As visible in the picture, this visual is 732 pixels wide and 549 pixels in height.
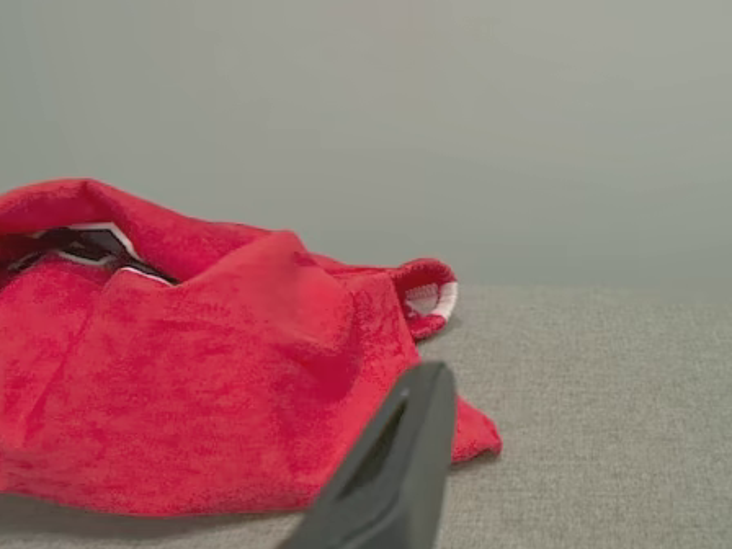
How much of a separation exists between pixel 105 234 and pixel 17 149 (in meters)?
0.515

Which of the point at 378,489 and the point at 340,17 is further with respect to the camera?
the point at 340,17

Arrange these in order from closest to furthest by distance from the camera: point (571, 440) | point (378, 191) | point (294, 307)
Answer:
1. point (571, 440)
2. point (294, 307)
3. point (378, 191)

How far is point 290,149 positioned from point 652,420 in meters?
0.516

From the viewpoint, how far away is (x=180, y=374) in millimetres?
302

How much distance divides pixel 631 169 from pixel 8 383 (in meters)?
0.529

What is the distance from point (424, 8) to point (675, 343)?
411 millimetres

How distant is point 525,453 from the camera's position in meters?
0.304

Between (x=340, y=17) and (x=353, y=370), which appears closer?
(x=353, y=370)

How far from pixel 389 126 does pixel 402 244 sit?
0.110 metres

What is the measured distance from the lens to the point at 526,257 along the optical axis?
0.754 metres

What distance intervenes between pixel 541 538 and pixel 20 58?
677 millimetres

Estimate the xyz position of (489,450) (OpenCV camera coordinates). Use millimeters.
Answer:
(44, 65, 298)

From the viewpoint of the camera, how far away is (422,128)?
0.727 m

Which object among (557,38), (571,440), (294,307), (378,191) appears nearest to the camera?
(571,440)

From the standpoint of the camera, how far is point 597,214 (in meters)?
0.717

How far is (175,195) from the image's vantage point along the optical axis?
80.9cm

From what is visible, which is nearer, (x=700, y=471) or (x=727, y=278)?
(x=700, y=471)

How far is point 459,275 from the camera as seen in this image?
779 mm

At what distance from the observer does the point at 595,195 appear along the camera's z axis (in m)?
0.711

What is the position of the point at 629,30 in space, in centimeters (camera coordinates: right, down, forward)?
(21.2, -20.4, 64.4)

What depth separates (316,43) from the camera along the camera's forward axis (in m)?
0.718

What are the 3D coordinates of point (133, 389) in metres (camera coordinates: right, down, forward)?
(-0.074, 0.039, 0.300)
